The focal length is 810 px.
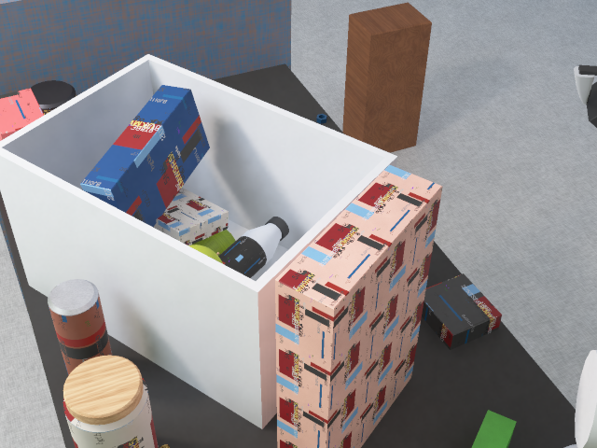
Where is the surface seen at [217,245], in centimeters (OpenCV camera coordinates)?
(-10.0, 2.7, 101.2)

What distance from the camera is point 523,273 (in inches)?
89.04

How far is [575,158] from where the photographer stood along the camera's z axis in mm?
2663

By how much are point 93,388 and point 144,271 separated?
0.464ft

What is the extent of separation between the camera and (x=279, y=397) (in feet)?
2.541

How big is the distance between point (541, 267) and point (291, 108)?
1181mm

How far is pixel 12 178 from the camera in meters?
0.924

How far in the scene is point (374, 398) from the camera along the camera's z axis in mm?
854

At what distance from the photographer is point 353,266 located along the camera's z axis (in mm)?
683

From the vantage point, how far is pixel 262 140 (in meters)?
1.023

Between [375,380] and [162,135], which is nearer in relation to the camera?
[375,380]

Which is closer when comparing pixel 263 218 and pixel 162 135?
pixel 162 135

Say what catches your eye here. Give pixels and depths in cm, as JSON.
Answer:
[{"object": "can", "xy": [78, 322], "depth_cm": 86.4}, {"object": "jar", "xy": [108, 405], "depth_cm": 76.1}, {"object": "box", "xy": [151, 157], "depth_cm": 94.6}]

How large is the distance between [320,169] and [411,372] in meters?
0.266

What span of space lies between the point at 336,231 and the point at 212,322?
0.197 meters

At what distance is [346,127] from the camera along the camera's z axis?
105.22 inches

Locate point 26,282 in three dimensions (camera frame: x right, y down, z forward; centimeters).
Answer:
(-35.5, 7.6, 107.0)
